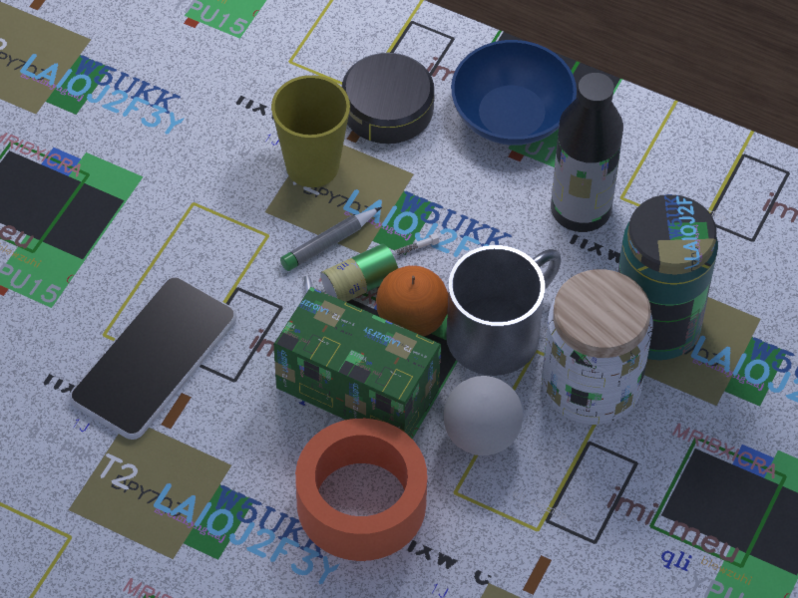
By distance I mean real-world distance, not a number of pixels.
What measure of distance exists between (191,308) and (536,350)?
30.2 centimetres

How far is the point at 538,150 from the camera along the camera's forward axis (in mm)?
2261

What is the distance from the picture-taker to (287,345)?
2.06 metres

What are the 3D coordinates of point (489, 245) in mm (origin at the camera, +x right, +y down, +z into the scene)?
(80, -48, 2203)

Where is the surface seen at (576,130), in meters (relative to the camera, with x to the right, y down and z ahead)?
(0.151, -0.144, 2.104)

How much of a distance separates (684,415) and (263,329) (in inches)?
14.61

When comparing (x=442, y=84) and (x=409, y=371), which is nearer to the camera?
(x=409, y=371)

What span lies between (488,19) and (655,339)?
4.907 feet

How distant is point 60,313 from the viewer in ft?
7.08

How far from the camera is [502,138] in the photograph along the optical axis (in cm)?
222.1

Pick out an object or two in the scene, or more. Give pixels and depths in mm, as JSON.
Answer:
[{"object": "battery", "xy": [359, 273], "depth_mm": 2148}, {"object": "jar", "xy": [597, 347], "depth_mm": 2004}]

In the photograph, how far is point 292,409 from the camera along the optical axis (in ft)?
6.92

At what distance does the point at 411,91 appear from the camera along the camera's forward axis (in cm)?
225.3

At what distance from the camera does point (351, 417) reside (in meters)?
2.09

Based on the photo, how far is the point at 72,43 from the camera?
91.49 inches

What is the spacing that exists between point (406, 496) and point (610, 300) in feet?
0.76

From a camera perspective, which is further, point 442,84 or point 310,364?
point 442,84

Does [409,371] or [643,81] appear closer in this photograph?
[409,371]
